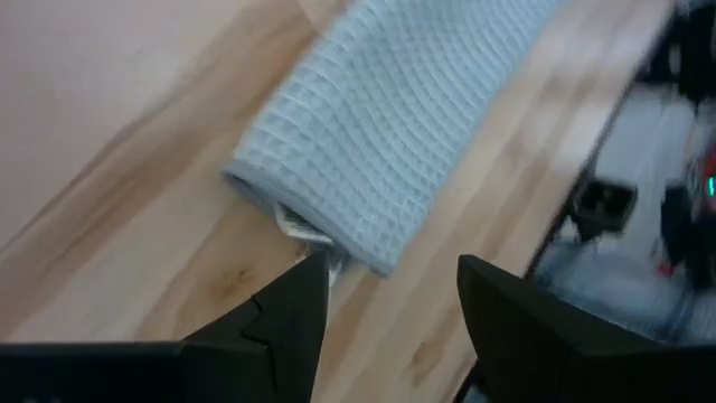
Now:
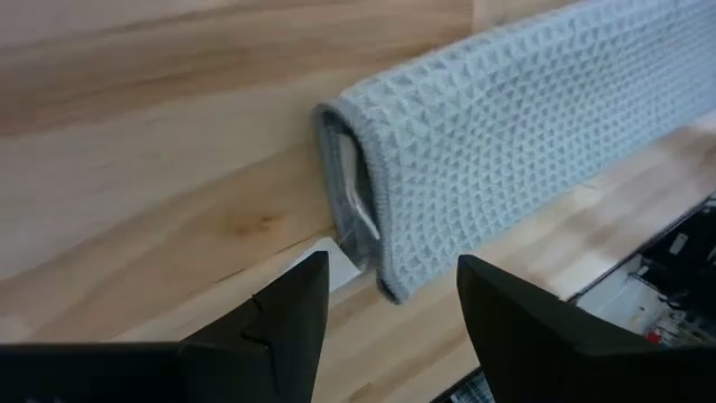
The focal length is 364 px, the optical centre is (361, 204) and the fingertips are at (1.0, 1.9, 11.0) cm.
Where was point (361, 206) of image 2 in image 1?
[301, 229]
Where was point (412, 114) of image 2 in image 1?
[292, 141]
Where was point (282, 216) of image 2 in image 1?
[253, 265]
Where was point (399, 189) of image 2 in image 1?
[322, 199]
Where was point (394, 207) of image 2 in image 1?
[329, 213]
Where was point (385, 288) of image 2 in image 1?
[374, 270]
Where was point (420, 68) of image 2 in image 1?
[282, 99]
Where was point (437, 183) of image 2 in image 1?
[361, 167]
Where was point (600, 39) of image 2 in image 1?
out of view
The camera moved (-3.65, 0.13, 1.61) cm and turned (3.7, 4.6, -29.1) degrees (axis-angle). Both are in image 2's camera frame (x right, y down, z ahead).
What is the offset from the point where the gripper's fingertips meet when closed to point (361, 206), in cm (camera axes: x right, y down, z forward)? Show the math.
In image 1: (301, 229)
Lens distortion: small
Corrected for the turn = (301, 229) rotated by (-3.7, -4.6, 29.1) degrees = (261, 212)
Parallax in x = 261 - 361 = -100 px
Pixels from centre = 261 - 361 = -100 px
Depth = (focal length × move right - pixels from centre × move ahead) / parallax = (364 × (-3.65) - (-100) × 1.61) / (-100) = (-1328.6 - (-161)) / (-100) = -1167.6 / (-100) = 11.7 cm
Right of the camera = (x - centre x) × depth / focal length = (361 - 361) × 11.7 / 364 = 0.0 cm
Down from the camera = (y - centre y) × depth / focal length = (206 - 204) × 11.7 / 364 = 0.1 cm
Offset = (right, down, depth) - fingertips = (0.0, 0.1, 11.7) - (1.0, 1.9, 11.0) = (-1.0, -1.8, 0.7) cm
Between the fingers? maybe
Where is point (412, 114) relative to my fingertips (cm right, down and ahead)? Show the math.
In image 1: (292, 141)
Lens distortion: small
Corrected for the turn = (292, 141) rotated by (-3.7, -4.6, 29.1) degrees = (297, 130)
Parallax in x = 297 - 412 = -115 px
Pixels from centre = 297 - 361 = -64 px
Depth = (focal length × move right - pixels from centre × move ahead) / parallax = (364 × (-3.65) - (-64) × 1.61) / (-115) = (-1328.6 - (-103.04)) / (-115) = -1225.56 / (-115) = 10.7 cm
Right of the camera = (x - centre x) × depth / focal length = (412 - 361) × 10.7 / 364 = 1.5 cm
Down from the camera = (y - centre y) × depth / focal length = (114 - 204) × 10.7 / 364 = -2.6 cm
Offset = (right, down, depth) - fingertips = (1.5, -2.6, 10.7) - (1.0, 1.9, 11.0) = (0.5, -4.5, -0.3) cm
Between the fingers? no
